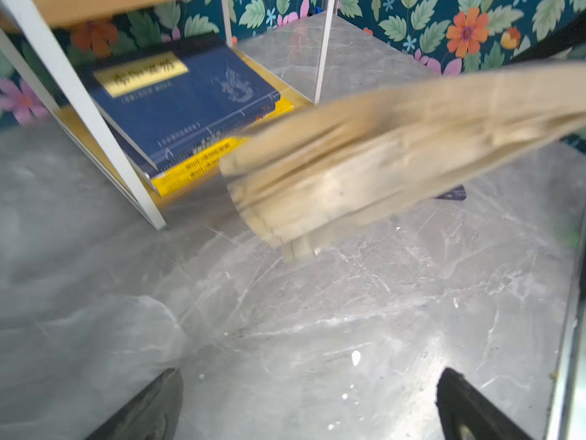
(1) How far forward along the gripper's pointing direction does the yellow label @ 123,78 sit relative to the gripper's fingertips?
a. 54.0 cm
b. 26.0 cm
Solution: b
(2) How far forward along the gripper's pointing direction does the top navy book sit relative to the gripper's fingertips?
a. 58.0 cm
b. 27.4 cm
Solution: b
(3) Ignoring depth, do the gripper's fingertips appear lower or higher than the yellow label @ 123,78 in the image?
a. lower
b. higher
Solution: a
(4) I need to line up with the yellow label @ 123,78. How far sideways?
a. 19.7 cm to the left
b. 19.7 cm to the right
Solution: a
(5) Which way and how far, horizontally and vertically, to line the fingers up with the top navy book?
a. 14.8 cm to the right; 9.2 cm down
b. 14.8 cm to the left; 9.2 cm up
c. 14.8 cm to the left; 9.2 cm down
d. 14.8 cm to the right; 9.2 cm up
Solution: b
